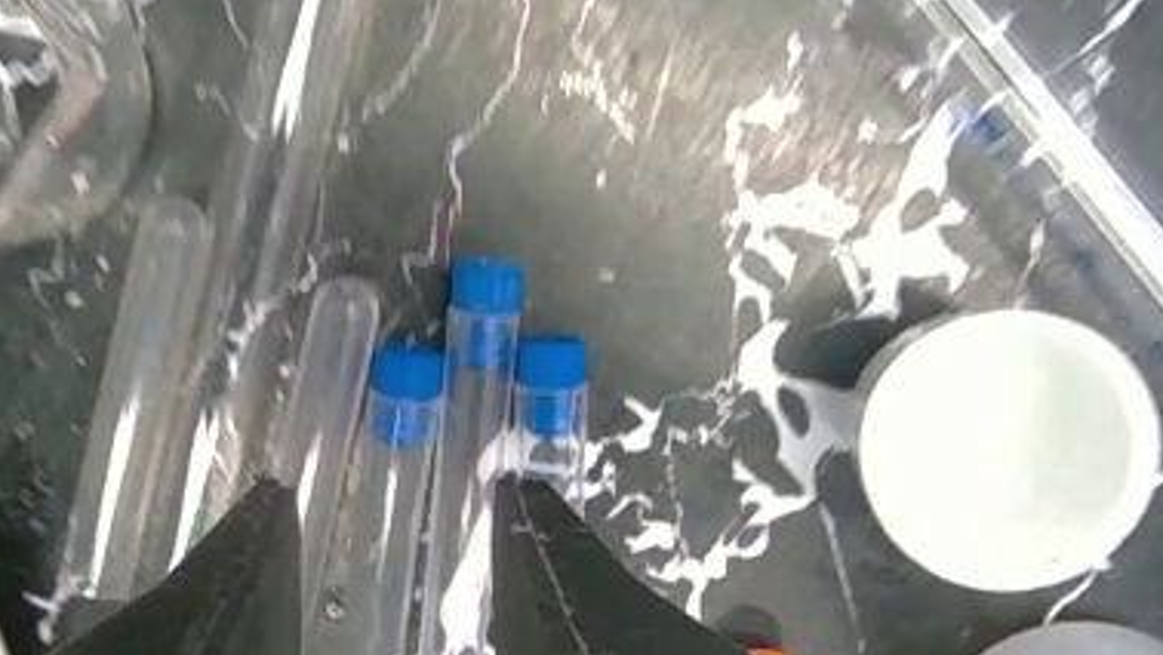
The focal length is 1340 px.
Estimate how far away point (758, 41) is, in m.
0.24
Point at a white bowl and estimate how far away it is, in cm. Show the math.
Location: (1004, 425)
Edge pixels: (856, 452), (1158, 452)
Size in the image = 1158 − 856 = 302 px
Actual size ≈ 4.7 cm
Depth = focal length × actual size / size in the image = 1340 × 4.7 / 302 = 20.9 cm
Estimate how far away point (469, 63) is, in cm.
24.4
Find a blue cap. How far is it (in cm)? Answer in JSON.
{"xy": [481, 278], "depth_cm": 24.0}
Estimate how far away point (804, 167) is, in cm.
24.3
